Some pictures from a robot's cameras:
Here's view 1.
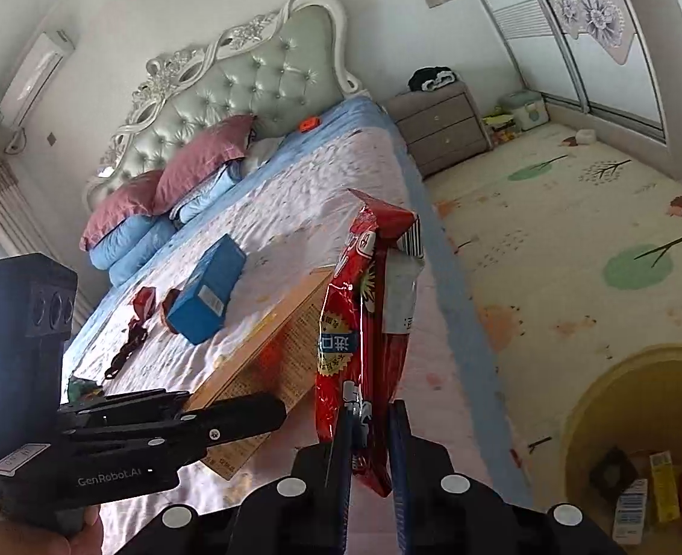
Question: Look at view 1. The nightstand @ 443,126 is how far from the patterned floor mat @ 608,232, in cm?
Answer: 105 cm.

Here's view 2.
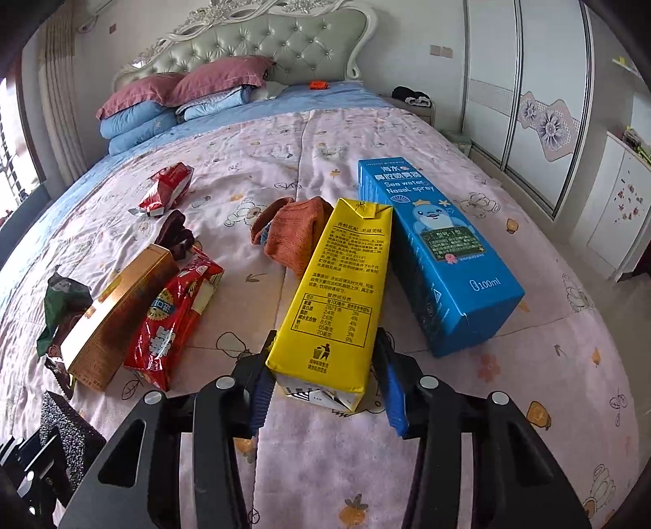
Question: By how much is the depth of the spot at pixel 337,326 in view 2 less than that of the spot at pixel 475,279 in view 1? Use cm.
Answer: 92 cm.

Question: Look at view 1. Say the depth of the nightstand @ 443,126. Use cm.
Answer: 167 cm.

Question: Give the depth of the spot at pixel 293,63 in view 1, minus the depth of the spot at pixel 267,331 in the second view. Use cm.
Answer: 161 cm.

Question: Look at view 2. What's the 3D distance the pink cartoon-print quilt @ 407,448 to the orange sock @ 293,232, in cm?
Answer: 14 cm.

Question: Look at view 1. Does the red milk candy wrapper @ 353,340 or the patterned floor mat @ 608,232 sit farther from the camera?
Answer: The patterned floor mat.

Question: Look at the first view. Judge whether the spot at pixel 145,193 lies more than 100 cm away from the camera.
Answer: Yes.

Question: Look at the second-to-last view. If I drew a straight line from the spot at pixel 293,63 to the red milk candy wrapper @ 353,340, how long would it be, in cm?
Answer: 204 cm.

